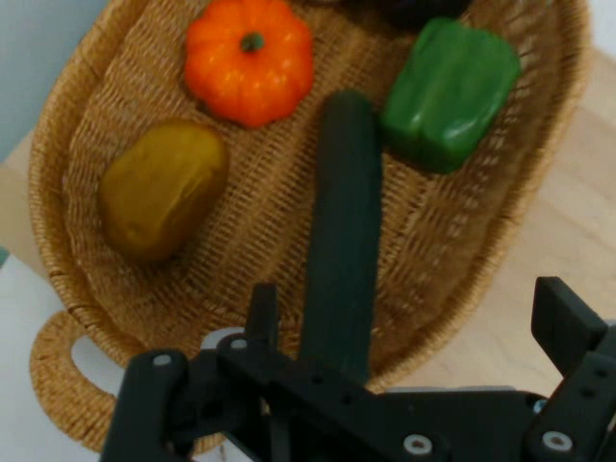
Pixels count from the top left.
Q1. Would you mind estimating how wide the potato located at x=159, y=190 is? Tell me briefly.
A1. roughly 2.4 inches

Q2. Please tell me the depth of the potato located at x=159, y=190 as seen from the camera. Tell me briefly.
A2. Estimated at 13.3 inches.

Q3. how long is the potato located at x=159, y=190
Tell me briefly.
A3. I'd guess 3.5 inches.

Q4. From the camera's point of view, is the cucumber located at x=345, y=233 or the basket located at x=449, y=226 farther away? Tell me briefly.
A4. That's the basket.

